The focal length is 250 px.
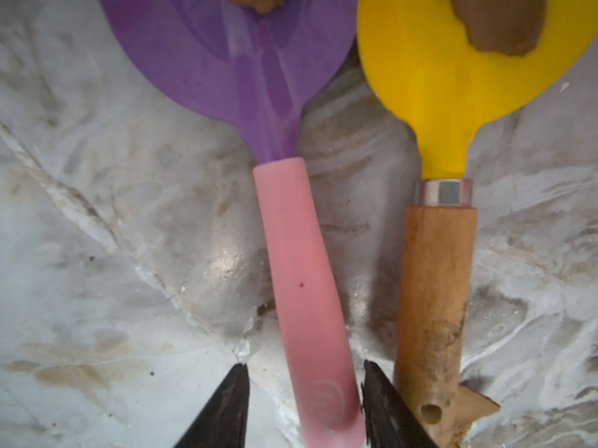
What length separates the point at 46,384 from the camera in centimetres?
11.5

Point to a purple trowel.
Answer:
(293, 271)

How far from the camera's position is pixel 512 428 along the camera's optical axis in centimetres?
12.6

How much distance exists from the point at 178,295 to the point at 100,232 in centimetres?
3.6

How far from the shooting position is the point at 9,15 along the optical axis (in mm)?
80

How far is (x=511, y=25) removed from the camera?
7.3 centimetres

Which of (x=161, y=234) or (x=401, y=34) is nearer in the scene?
(x=401, y=34)

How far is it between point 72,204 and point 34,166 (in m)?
0.016

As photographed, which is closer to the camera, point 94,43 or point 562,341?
point 94,43

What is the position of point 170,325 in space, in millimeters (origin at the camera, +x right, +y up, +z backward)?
(-55, -41, -108)

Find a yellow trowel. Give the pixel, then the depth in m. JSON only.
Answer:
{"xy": [437, 279], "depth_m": 0.078}

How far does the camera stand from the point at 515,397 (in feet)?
0.395

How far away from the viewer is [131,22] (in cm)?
7.1

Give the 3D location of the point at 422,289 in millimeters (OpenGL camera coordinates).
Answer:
(40, -20, -79)

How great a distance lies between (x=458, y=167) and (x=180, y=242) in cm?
10.1

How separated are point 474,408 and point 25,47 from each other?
0.216 meters

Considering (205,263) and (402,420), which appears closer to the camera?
(402,420)

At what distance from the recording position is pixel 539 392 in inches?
4.71

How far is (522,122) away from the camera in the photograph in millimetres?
88
